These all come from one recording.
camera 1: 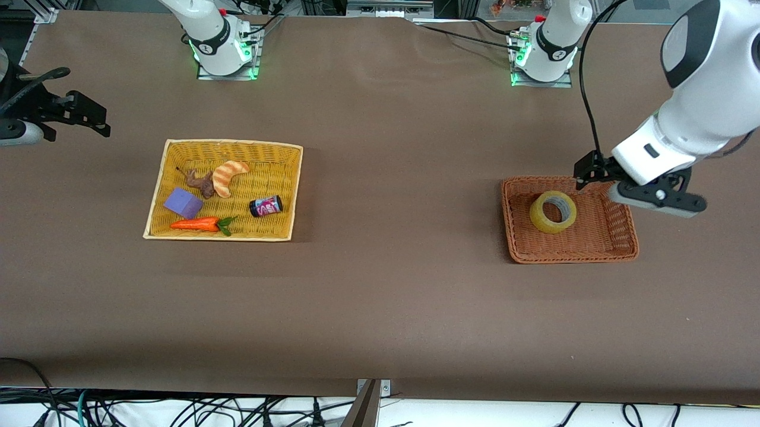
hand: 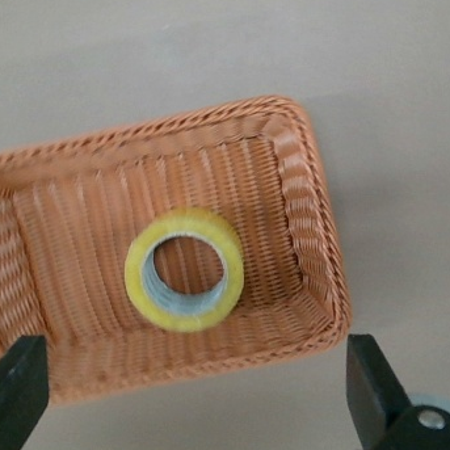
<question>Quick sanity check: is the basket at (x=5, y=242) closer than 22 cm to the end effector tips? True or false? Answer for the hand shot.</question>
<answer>False.</answer>
